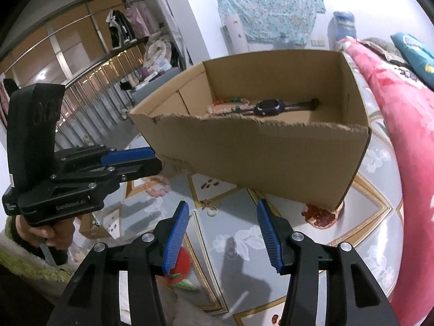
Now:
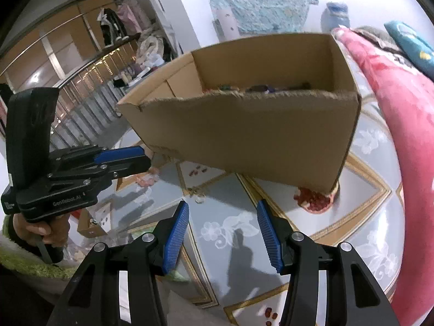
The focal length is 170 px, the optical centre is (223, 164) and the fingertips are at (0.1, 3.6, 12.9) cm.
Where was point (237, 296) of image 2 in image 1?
[246, 304]
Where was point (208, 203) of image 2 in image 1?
[220, 216]
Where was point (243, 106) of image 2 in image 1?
[262, 131]
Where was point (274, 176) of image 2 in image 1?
[284, 192]
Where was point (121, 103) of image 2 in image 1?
[134, 113]
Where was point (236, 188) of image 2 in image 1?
[247, 203]
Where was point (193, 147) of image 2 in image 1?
[206, 162]
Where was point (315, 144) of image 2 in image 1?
[325, 168]
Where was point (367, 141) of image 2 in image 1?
[372, 160]
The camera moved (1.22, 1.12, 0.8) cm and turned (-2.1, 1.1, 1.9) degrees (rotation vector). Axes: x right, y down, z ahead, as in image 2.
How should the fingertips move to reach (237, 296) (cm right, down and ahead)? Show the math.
In image 1: (246, 304)
Lens distortion: too large to triangulate
Depth: about 12.3 cm
Right of the camera: about 1.3 cm
Down from the camera: about 12.5 cm
From the fingertips = (right, down, depth) - fingertips = (1.3, 12.5, 12.3) - (0.1, 3.6, 12.9) = (1.2, 8.9, -0.6) cm
Would closing now pinch that exact spot? no
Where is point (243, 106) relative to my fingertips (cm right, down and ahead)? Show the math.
In image 1: (262, 131)
Lens distortion: too large to triangulate
Depth: about 11.8 cm
Right of the camera: about 1.4 cm
Down from the camera: about -4.2 cm
From the fingertips = (right, down, depth) - fingertips = (1.4, -4.2, 11.8) - (0.1, 3.6, 12.9) = (1.3, -7.8, -1.1) cm
Would closing now pinch that exact spot? no
